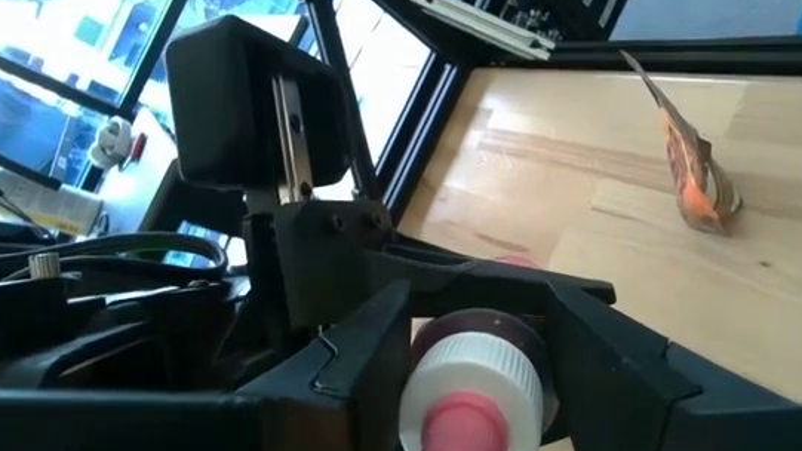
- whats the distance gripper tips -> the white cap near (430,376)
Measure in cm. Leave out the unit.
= 3
